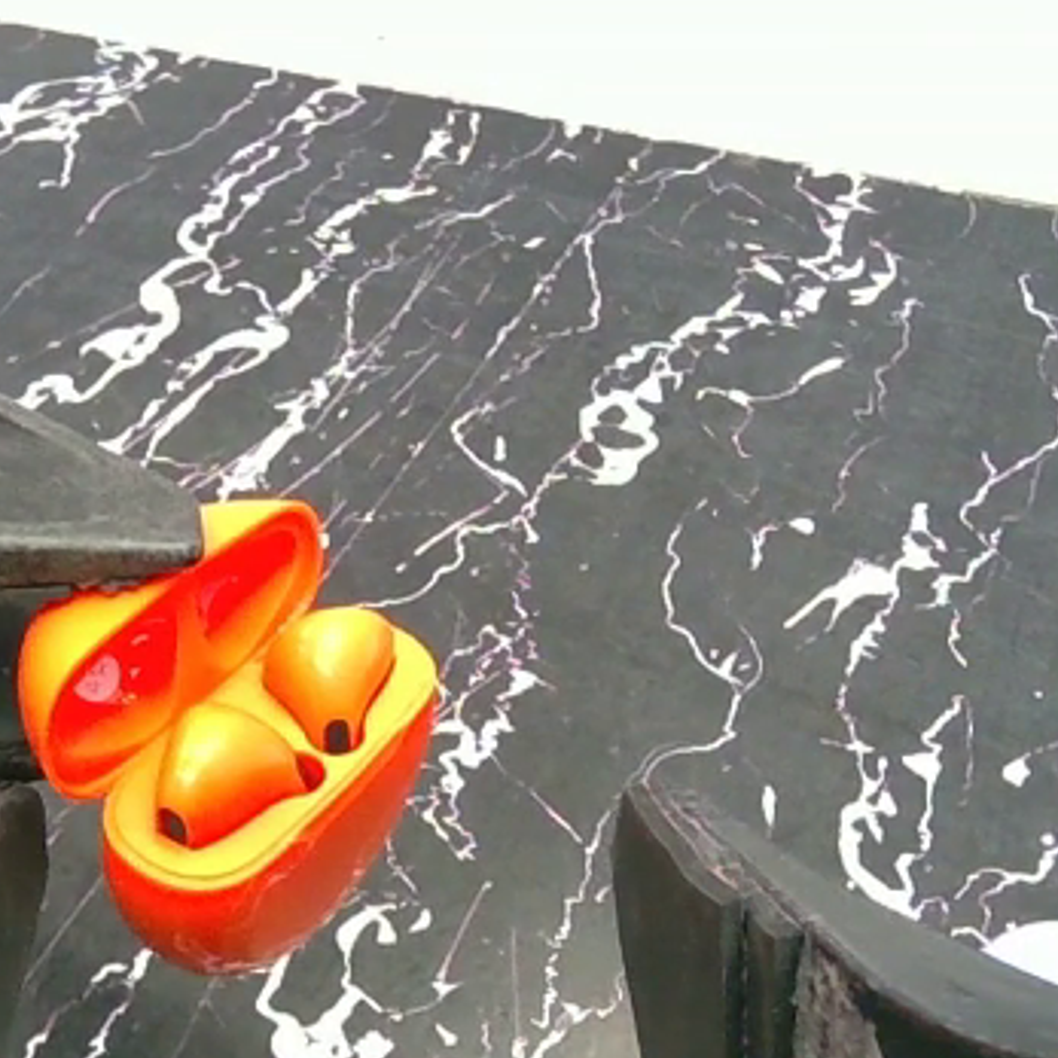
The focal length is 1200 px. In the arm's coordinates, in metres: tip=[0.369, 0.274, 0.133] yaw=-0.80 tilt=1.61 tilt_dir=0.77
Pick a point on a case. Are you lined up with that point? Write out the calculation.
Case: at (150, 702)
Where the gripper would land if lowered vertically: (327, 805)
Gap right in the image ≈ -0.018 m
Gap up in the image ≈ 0.000 m
Image right, in the arm's axes = (cos(yaw), sin(yaw)) = (cos(-0.80), sin(-0.80)) = (0.697, -0.717)
Image up, in the arm's axes = (-sin(yaw), cos(yaw)) = (0.717, 0.697)
Move = gap right × image right + gap up × image up = -0.018 × (0.697, -0.717) + 0.000 × (0.717, 0.697) = (-0.013, 0.013) m
Goal = tip + move = (0.369, 0.274) + (-0.013, 0.013) = (0.356, 0.287) m
Distance to move = √((-0.013)² + 0.013²) = 0.018 m
Lined up (within 0.02 m)? 0.018 < 0.02, so yes
